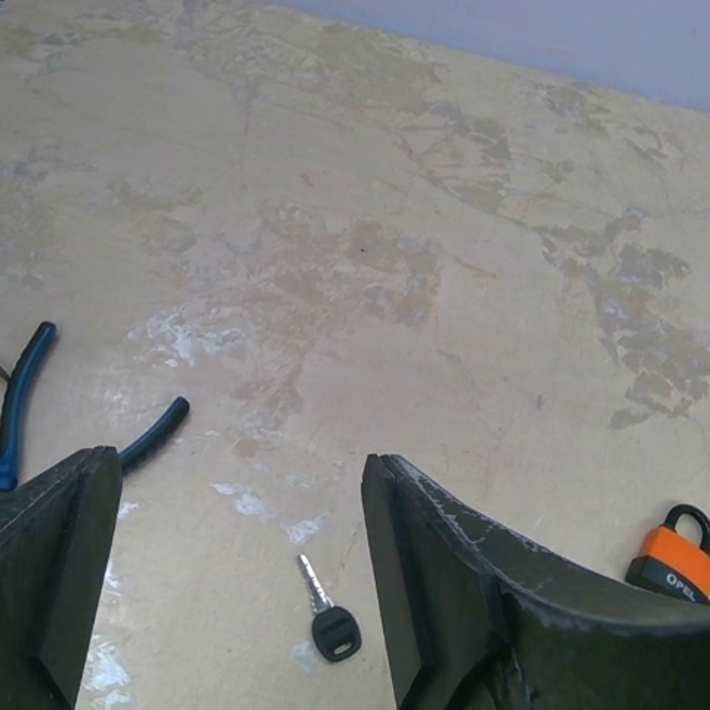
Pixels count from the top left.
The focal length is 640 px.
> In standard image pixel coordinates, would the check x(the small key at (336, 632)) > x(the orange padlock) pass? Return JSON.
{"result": "no"}
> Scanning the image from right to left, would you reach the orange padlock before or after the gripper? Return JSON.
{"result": "before"}
